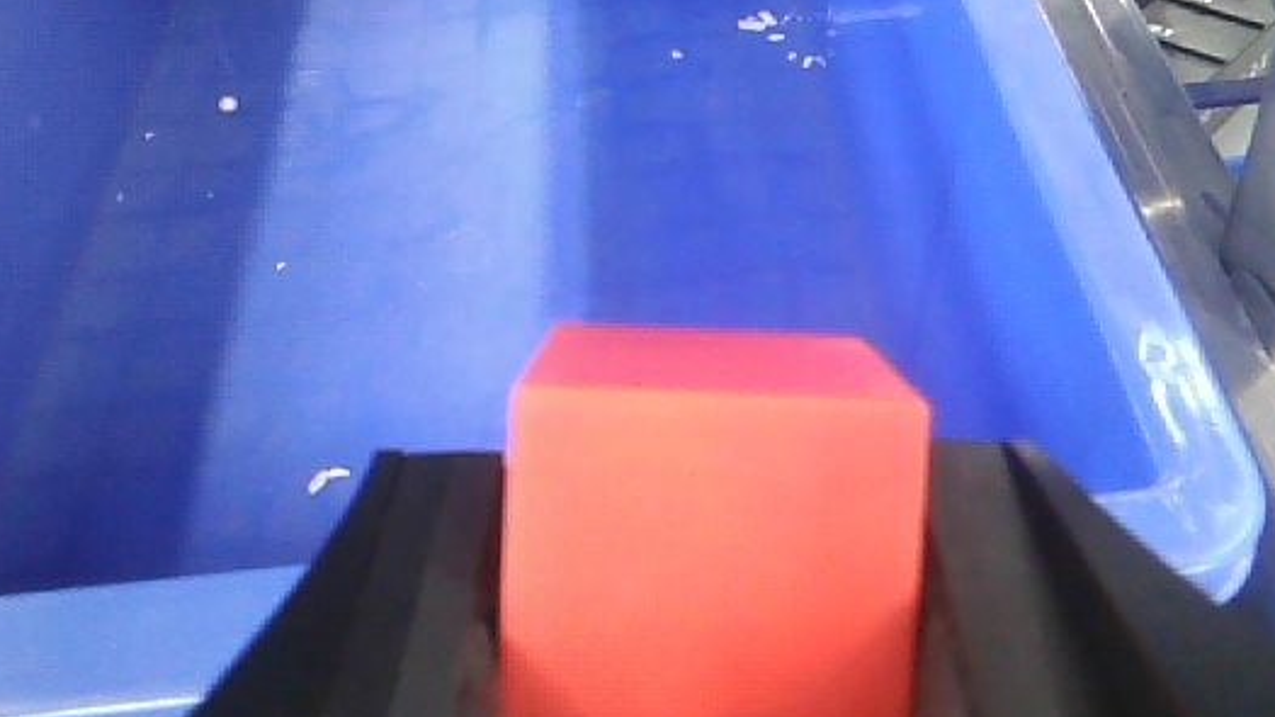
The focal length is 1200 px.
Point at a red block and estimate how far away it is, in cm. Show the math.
Location: (717, 487)
Endpoints: (503, 556), (918, 573)
Size in the image = √((918 − 503)² + (573 − 556)²) = 415 px
Actual size ≈ 3.3 cm
Depth = focal length × actual size ÷ size in the image = 1200 × 3.3 ÷ 415 = 9.5 cm
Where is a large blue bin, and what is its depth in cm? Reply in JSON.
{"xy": [394, 18], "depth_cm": 58.5}
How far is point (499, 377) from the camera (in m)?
0.433
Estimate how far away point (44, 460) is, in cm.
41.6
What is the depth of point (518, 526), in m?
0.096
